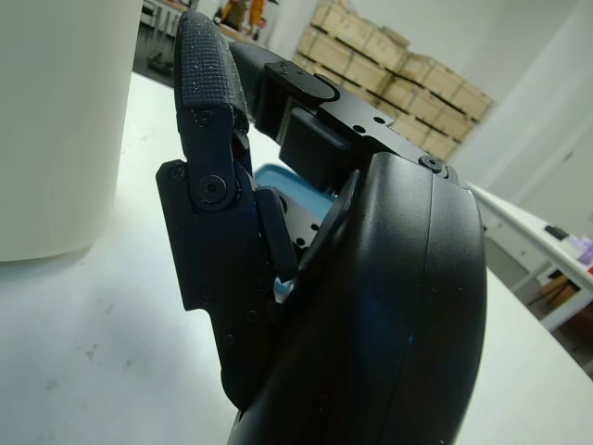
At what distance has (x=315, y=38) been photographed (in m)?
2.577

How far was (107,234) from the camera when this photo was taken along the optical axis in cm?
18.8

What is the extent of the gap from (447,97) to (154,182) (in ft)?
10.085

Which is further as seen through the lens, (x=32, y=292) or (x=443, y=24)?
(x=443, y=24)

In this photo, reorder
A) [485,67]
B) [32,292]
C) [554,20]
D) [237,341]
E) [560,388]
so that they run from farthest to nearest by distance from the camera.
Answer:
[485,67]
[554,20]
[560,388]
[32,292]
[237,341]

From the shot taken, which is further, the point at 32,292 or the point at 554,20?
the point at 554,20

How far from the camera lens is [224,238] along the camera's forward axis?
7.5cm

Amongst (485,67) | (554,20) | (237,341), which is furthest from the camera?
(485,67)

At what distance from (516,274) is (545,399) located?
315.1 cm

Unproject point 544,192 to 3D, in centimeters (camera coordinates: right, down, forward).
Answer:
(279.2, -27.3, 296.8)

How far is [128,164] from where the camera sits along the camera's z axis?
0.860 ft

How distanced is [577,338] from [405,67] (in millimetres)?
2799

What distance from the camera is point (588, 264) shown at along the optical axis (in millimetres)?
1062

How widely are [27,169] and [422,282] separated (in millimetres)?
156

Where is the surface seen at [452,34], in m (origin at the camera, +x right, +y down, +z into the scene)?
(1.636, -1.802, 2.710)

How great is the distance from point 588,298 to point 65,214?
4.928 feet

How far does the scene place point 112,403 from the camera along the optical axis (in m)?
0.117

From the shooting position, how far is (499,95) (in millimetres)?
2678

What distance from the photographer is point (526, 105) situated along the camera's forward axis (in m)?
2.657

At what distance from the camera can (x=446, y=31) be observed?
2.697 m

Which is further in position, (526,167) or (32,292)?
(526,167)

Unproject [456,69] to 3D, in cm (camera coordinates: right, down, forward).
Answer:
(175.6, -152.8, 285.9)

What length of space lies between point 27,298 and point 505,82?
3627mm
